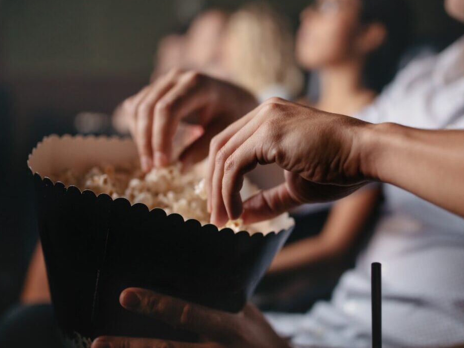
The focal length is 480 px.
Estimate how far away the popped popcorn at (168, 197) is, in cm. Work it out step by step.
Edge pixels: (61, 174), (256, 231)
True size: about 25.4 cm
Size in pixels = sqrt((256 - 61)^2 + (231 - 174)^2) = 203 px
Depth = focal length * true size / size in pixels = 480 * 25.4 / 203 = 60.1 cm
